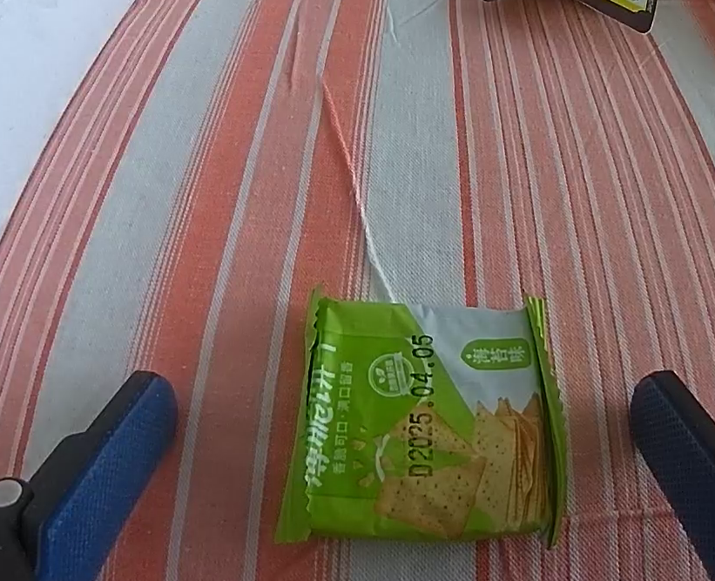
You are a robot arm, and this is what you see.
Question: Range to the striped tablecloth seen at (306, 60)? I need it in m.
Answer: Roughly 0.177 m from the viewpoint.

Question: Range to the green cracker packet seen at (428, 426)? I need it in m.
Answer: Roughly 0.104 m from the viewpoint.

Question: Range to pixel (466, 104)? I need it in m.
Answer: Roughly 0.161 m from the viewpoint.

Question: Range to pixel (247, 32)? I need it in m.
Answer: Roughly 0.190 m from the viewpoint.

Question: Range to pixel (4, 179)? I need it in m.
Answer: Roughly 0.147 m from the viewpoint.

Question: Range to pixel (161, 21)? I need it in m.
Answer: Roughly 0.201 m from the viewpoint.

Question: What is the distance between the camera and pixel (266, 105)? I need it in m.
Answer: 0.167 m, roughly.

Question: What's the distance from my viewpoint to pixel (310, 435)? I need it in m.
Answer: About 0.103 m.

